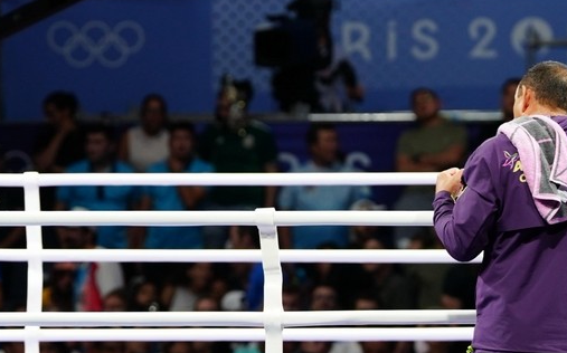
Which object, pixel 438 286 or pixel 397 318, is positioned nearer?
pixel 397 318

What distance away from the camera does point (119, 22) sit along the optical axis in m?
23.1

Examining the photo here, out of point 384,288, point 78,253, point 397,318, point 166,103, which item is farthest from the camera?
point 166,103

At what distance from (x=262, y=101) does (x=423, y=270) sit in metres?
4.04

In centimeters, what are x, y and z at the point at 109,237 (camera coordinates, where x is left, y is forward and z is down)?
(120, 2086, 42)

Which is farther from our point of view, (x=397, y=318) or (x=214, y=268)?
(x=214, y=268)

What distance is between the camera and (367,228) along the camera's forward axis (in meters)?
19.6

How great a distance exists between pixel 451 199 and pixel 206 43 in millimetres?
14424

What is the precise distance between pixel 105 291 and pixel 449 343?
288 cm

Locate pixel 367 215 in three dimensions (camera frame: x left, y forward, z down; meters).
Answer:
(-0.25, 8.93, 0.11)

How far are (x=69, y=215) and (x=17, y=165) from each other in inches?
516

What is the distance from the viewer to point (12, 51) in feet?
77.0

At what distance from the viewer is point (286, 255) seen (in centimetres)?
944

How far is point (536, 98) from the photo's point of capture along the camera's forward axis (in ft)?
27.6

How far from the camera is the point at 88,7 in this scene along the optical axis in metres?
23.2

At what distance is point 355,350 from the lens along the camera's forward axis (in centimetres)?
1760

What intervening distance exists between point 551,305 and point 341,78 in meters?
14.3

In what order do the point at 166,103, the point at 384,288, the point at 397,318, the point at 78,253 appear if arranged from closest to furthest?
the point at 397,318 < the point at 78,253 < the point at 384,288 < the point at 166,103

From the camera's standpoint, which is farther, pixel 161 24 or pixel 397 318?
pixel 161 24

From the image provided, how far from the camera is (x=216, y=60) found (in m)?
22.8

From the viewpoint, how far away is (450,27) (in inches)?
879

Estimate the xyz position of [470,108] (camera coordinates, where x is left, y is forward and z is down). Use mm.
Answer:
(-1371, 22356, -497)

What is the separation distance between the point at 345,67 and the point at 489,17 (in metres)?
1.12
